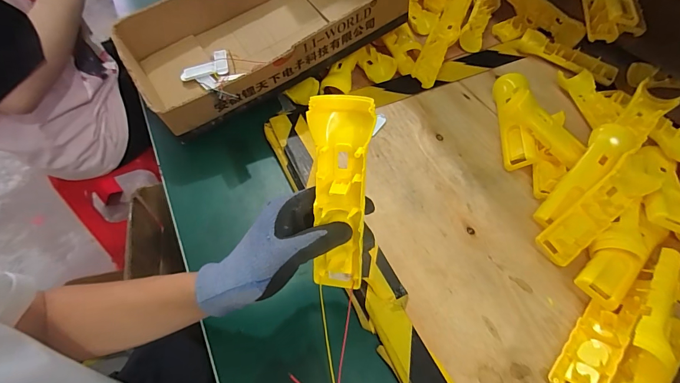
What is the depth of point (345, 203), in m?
0.285
